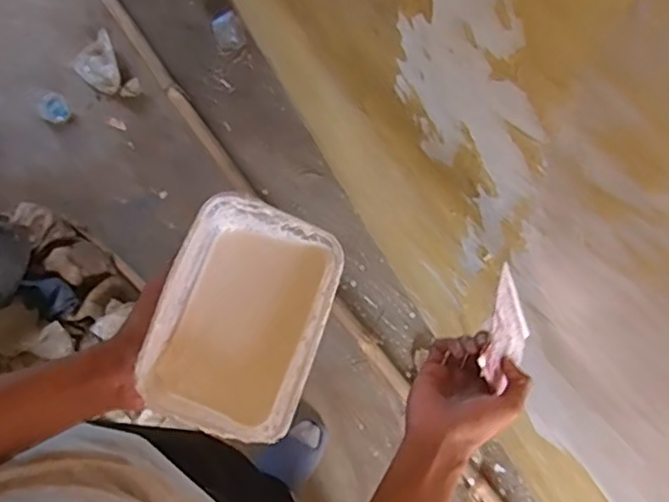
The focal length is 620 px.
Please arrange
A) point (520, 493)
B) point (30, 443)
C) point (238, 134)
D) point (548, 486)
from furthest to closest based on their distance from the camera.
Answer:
1. point (238, 134)
2. point (520, 493)
3. point (548, 486)
4. point (30, 443)

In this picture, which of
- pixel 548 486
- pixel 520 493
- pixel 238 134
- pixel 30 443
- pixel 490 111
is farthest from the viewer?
pixel 238 134

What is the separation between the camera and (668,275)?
1.358 ft

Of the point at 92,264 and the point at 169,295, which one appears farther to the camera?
the point at 92,264

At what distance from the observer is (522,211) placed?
566 millimetres

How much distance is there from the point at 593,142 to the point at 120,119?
1.384m

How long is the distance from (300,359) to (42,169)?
4.250 feet

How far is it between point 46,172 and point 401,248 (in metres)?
0.888

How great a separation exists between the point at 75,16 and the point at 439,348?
1429 mm

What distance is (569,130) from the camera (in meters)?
0.422

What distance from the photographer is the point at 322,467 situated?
136.7 cm

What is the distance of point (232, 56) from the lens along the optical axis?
62.35 inches

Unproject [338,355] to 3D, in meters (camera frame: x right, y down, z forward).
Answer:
(0.009, 0.238, 1.420)

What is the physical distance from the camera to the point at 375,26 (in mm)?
655

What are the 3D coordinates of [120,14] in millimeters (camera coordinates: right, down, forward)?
(-545, -601, 1589)

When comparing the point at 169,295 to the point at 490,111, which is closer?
the point at 169,295

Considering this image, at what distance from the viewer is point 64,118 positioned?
1570mm

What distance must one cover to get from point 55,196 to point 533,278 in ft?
4.123

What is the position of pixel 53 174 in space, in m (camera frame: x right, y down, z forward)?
(-0.688, -0.188, 1.531)

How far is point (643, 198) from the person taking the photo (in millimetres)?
384

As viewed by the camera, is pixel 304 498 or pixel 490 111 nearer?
pixel 490 111

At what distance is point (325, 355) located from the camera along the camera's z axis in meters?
1.429

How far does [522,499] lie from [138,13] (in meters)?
1.523
